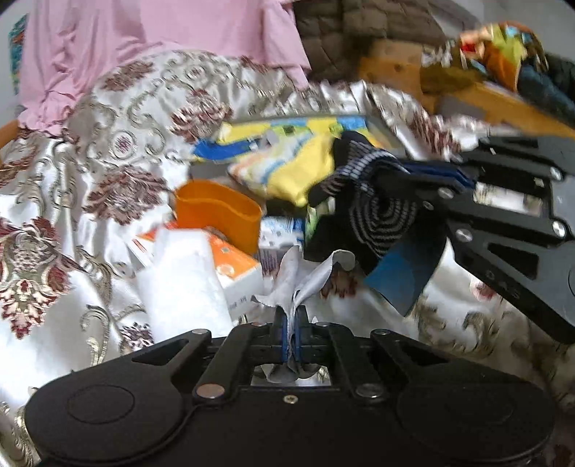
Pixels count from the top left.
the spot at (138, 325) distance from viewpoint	7.9 in
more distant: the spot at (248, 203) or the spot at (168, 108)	the spot at (168, 108)
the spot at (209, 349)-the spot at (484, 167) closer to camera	the spot at (209, 349)
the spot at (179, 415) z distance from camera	1.8 in
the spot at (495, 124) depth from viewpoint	16.5 in
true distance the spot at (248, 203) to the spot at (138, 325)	5.8 in
